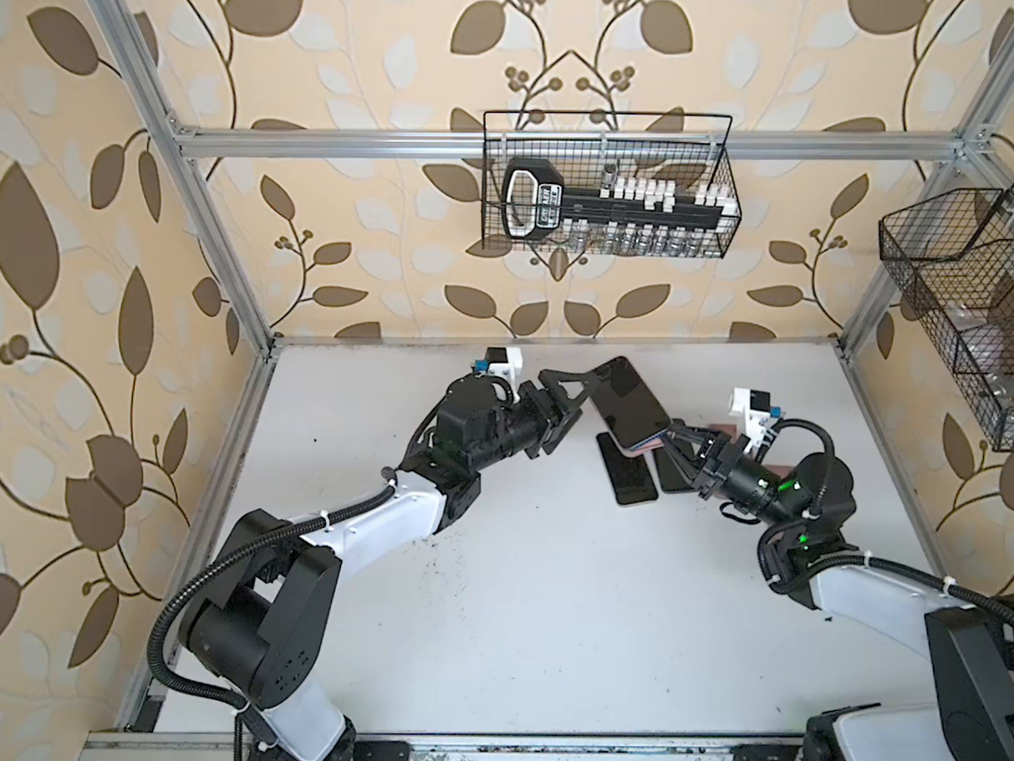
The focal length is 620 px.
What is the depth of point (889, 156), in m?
0.974
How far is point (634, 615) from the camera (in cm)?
88.4
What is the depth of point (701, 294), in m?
1.173
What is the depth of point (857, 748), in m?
0.622
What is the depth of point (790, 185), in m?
0.992
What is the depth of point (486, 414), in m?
0.669
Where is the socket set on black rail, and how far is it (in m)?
(627, 210), 0.838 m
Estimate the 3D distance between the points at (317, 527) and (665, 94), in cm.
76.7
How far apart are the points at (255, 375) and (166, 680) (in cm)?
88.3
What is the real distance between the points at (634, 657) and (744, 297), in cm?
70.0
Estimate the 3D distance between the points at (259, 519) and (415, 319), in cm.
78.0
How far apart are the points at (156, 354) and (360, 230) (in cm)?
38.0
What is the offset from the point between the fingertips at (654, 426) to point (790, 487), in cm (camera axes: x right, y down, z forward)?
11.3, 6.0, -13.2
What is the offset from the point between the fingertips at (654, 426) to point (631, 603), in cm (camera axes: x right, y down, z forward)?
-0.9, 26.2, 11.6
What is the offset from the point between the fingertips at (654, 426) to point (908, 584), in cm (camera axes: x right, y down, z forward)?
17.2, 13.2, -23.6
